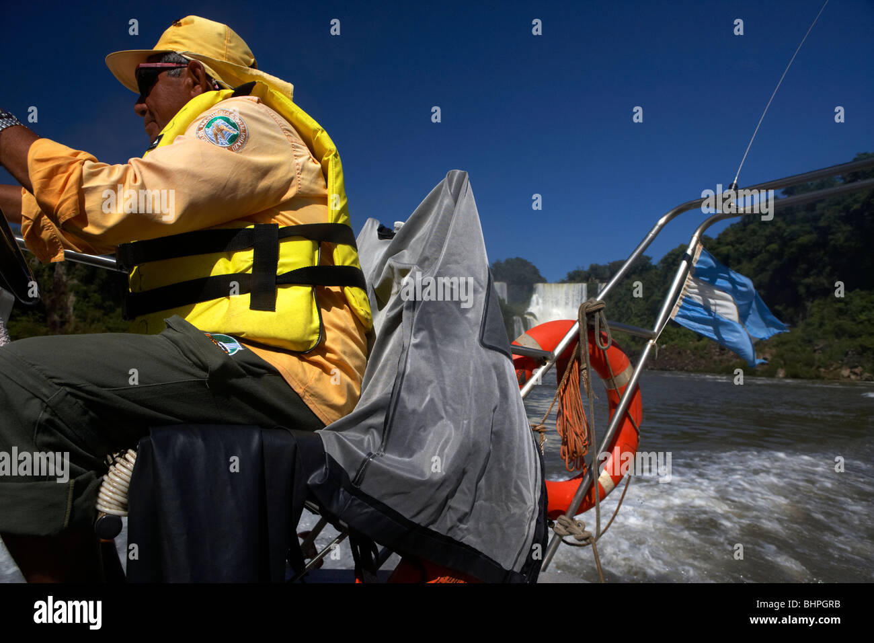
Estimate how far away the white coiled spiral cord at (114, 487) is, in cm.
112.2
